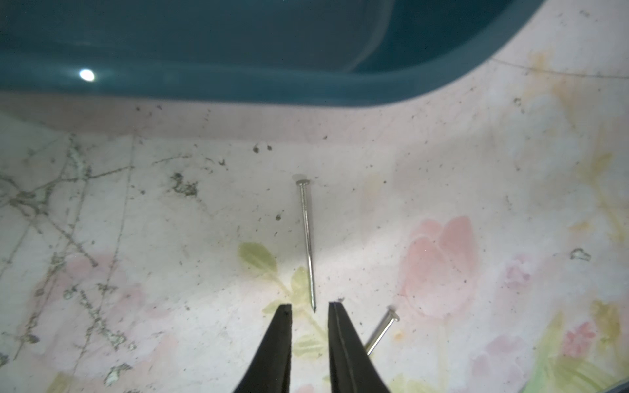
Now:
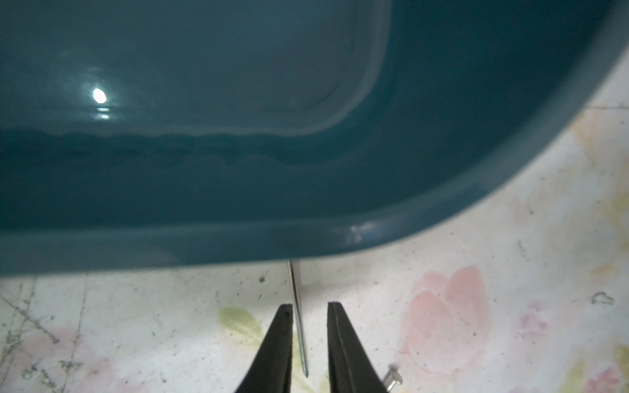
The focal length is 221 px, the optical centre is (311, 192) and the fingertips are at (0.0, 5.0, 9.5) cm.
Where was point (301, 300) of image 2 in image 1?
[312, 239]
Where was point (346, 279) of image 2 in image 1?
[352, 222]
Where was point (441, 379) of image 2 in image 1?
[434, 323]
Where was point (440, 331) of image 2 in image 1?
[434, 277]
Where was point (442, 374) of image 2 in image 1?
[435, 317]
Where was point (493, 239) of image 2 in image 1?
[483, 192]
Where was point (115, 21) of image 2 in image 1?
out of view
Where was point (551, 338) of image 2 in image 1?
[533, 289]
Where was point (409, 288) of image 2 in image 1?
[407, 233]
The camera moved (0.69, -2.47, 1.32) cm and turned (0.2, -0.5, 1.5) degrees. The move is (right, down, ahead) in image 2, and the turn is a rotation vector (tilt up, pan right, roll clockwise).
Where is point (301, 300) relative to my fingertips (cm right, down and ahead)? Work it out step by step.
In image 1: (312, 239)
Lens distortion: small
Without the rotation = (312, 239) rotated by (-0.2, 0.5, -1.5) degrees = (315, 240)
Parallax in y = 240 - 300 = -60 px
Pixels from centre = 240 - 192 = 48 px
Depth = (focal length · move down - pixels from centre · move ahead) / parallax = (221 · (-2.47) - 48 · 1.32) / (-60) = (-545.87 - 63.36) / (-60) = -609.23 / (-60) = 10.2 cm
Right of the camera ≈ -0.5 cm
Down from the camera ≈ 4.7 cm
Offset = (right, down, depth) - fingertips = (-0.5, 4.7, 10.2) - (0.0, 5.0, 9.5) = (-0.5, -0.3, 0.7) cm
Would the fingertips close on that exact spot? maybe
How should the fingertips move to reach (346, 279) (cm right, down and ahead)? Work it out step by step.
In image 1: (352, 222)
Lens distortion: small
Without the rotation = (352, 222) rotated by (-0.2, 0.5, -1.5) degrees = (355, 222)
Parallax in y = 222 - 279 = -57 px
Pixels from centre = 222 - 192 = 30 px
Depth = (focal length · move down - pixels from centre · move ahead) / parallax = (221 · (-2.47) - 30 · 1.32) / (-57) = (-545.87 - 39.6) / (-57) = -585.47 / (-57) = 10.3 cm
Right of the camera ≈ 1.6 cm
Down from the camera ≈ 3.8 cm
Offset = (right, down, depth) - fingertips = (1.6, 3.8, 10.3) - (0.0, 5.0, 9.5) = (1.6, -1.2, 0.8) cm
Would the fingertips close on that exact spot? maybe
